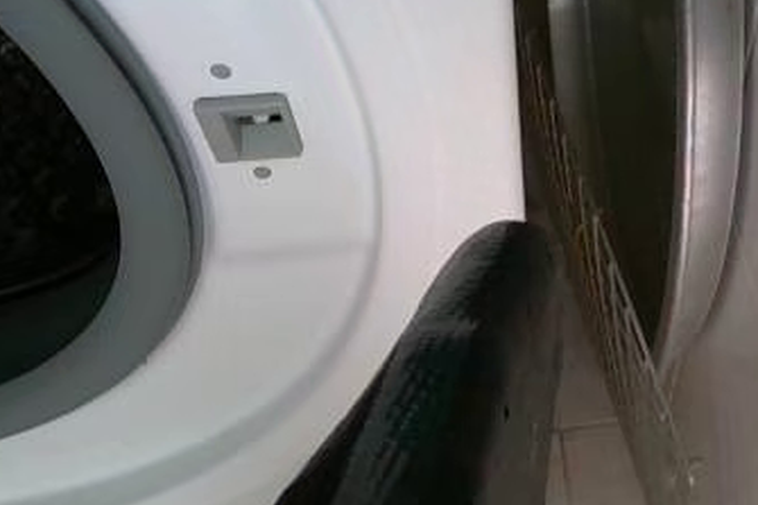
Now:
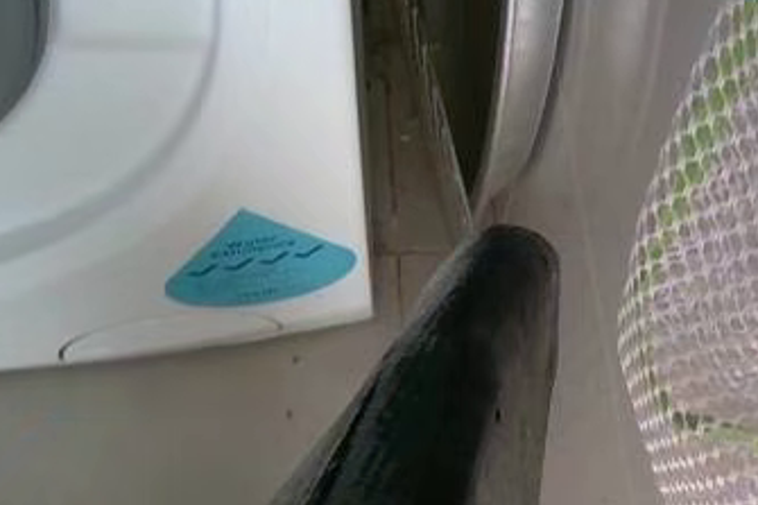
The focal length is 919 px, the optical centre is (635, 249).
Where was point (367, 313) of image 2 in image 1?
hidden
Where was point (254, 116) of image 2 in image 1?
hidden
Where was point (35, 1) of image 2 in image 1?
[189, 220]
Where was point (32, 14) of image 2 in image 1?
[187, 234]
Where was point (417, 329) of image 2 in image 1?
on the gripper
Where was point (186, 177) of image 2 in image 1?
[347, 386]
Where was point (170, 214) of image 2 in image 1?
[331, 424]
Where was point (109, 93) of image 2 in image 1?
[267, 307]
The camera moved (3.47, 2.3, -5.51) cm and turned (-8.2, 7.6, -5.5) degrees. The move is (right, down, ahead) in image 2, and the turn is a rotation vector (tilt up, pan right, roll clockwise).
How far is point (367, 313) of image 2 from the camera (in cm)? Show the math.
Same point in image 1: hidden, so can't triangulate
Depth ≈ 67.2 cm
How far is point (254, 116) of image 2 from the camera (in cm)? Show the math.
Same point in image 1: hidden, so can't triangulate
Depth ≈ 40.4 cm
